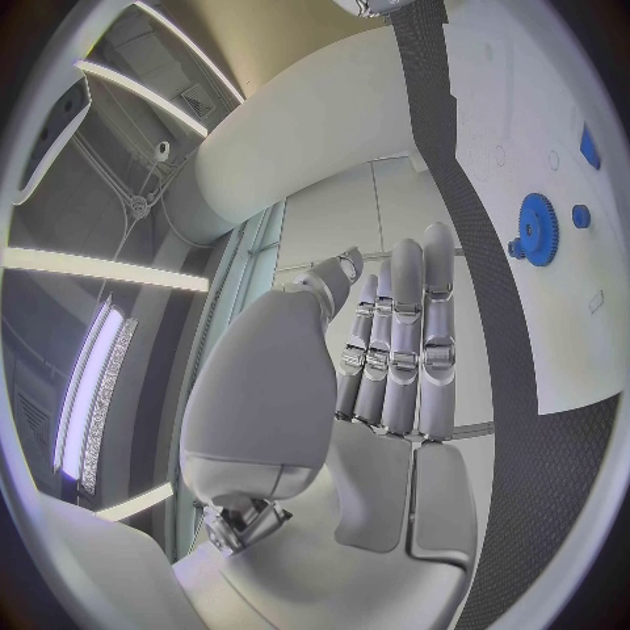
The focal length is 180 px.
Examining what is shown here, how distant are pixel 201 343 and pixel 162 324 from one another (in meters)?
0.359

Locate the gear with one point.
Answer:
[536,230]

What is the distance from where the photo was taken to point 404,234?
1063 millimetres

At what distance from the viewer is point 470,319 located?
769 millimetres

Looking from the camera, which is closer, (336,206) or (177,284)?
(177,284)

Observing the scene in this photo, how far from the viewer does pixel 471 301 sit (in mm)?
789

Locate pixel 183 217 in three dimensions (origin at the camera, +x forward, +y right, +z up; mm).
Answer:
(1305, -1280, 768)

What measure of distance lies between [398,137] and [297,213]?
40.78 inches

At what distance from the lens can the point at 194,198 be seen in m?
1.201

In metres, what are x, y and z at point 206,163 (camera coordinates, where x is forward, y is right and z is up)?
(1.008, -0.847, 0.946)

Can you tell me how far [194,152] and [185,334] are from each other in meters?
1.218

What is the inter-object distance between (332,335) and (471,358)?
0.781 meters

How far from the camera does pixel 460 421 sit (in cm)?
64.8

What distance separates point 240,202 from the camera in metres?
1.333

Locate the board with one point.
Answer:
[525,118]

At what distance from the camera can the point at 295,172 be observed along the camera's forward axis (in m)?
1.161

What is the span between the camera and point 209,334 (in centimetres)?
137.3

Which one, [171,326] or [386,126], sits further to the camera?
[171,326]
